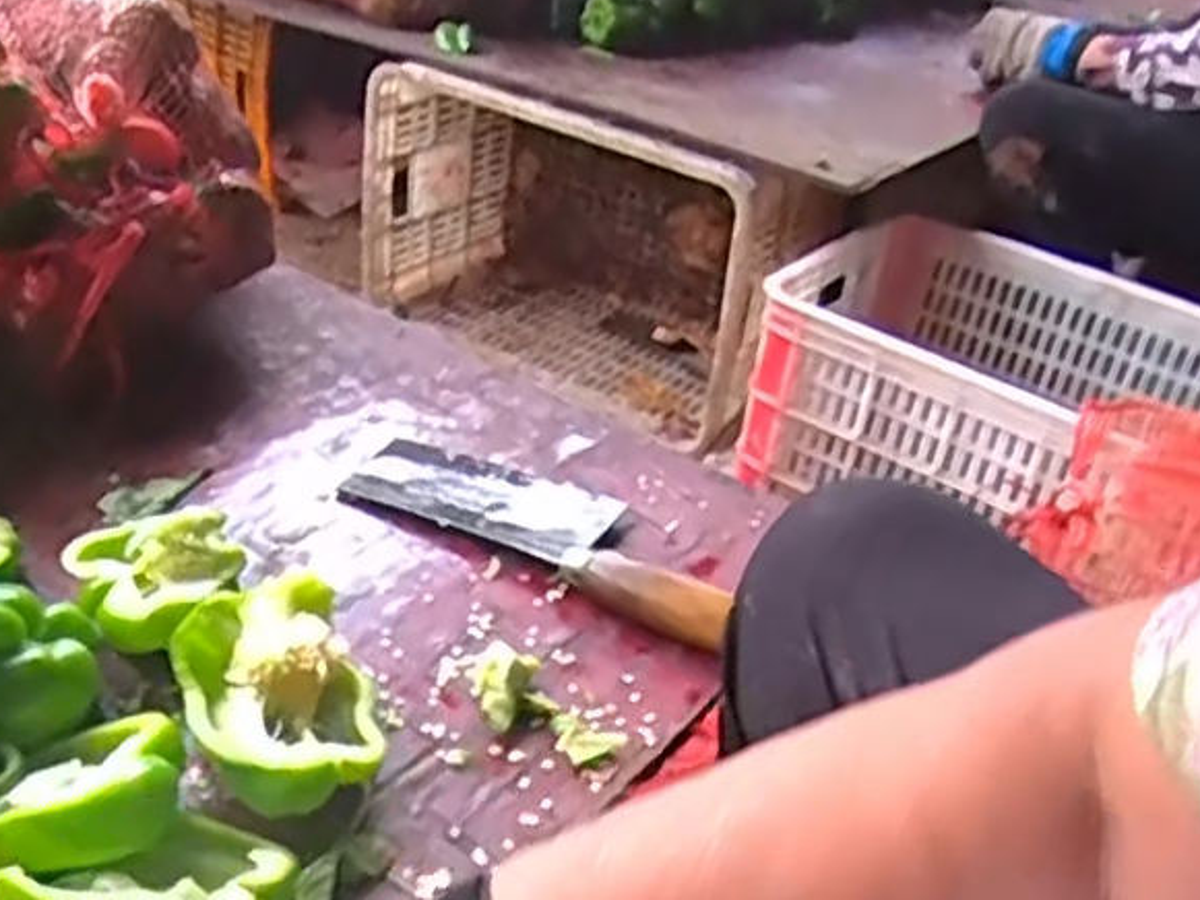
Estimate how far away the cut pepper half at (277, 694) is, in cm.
52.1
